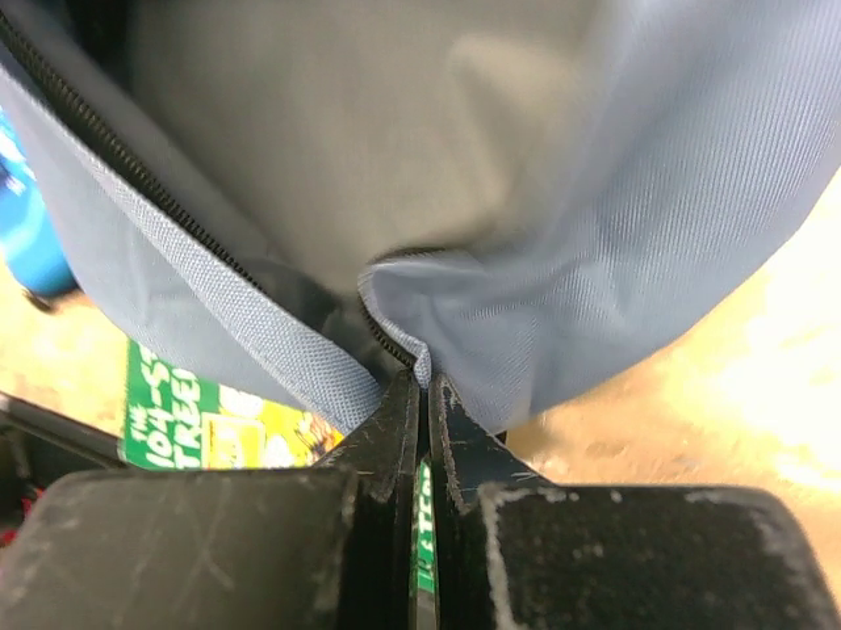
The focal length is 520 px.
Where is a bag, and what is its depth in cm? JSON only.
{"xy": [313, 196], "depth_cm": 21.4}
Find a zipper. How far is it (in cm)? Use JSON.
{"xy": [74, 112], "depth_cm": 16.1}
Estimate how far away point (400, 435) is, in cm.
9.7
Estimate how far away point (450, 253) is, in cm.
18.8
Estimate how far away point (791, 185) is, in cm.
15.4
